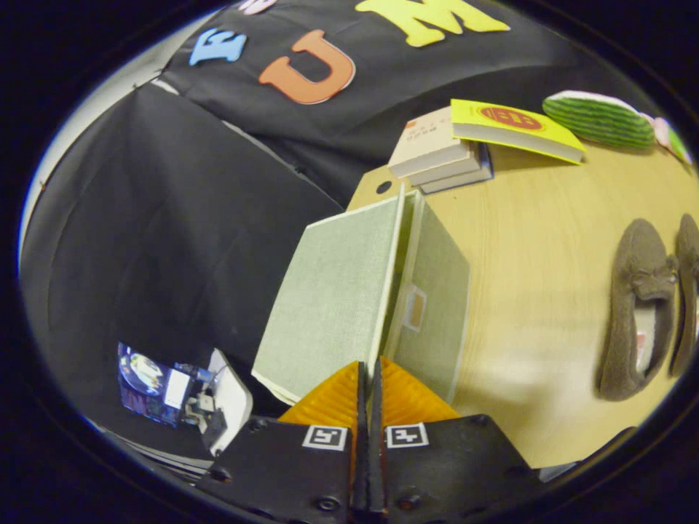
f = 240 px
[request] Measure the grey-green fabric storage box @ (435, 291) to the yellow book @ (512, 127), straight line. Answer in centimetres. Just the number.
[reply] 36.7
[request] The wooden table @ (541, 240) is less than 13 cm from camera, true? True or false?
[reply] false
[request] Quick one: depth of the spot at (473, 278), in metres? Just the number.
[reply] 0.318
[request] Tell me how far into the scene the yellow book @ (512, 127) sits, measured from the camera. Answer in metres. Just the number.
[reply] 0.265
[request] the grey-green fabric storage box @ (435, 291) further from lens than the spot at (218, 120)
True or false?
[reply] false
